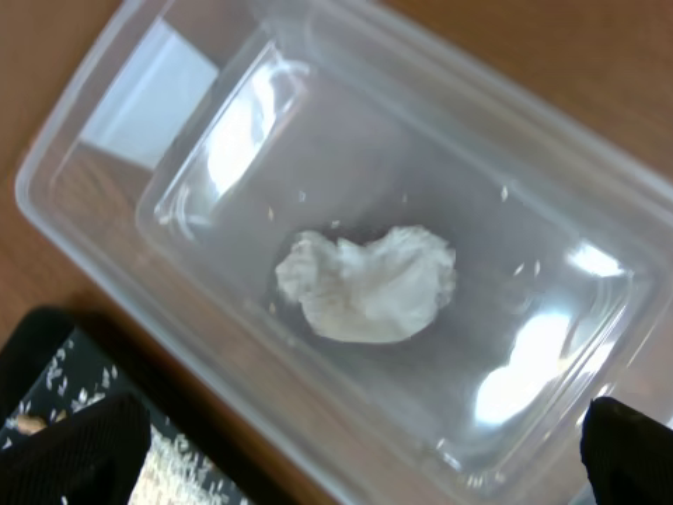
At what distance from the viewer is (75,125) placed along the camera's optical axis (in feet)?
0.850

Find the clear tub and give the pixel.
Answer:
(647, 240)

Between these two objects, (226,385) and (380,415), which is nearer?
(380,415)

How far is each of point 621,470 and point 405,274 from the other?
0.721 feet

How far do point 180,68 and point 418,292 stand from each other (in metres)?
0.203

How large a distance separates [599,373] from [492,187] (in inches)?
5.15

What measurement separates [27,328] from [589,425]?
36.8 cm

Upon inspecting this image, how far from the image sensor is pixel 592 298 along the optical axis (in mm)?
265

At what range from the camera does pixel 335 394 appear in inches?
11.95

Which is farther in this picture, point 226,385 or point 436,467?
point 226,385

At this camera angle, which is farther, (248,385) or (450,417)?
(248,385)

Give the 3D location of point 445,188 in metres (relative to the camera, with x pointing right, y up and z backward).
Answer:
(0.072, 0.042, -0.295)

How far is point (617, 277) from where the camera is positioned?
0.862 feet

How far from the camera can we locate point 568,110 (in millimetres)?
280

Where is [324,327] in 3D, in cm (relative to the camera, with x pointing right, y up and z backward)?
(-0.7, -5.0, -30.7)

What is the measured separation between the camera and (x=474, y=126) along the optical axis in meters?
0.292

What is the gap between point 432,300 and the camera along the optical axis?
0.952 feet

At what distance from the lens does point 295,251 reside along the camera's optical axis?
0.316m
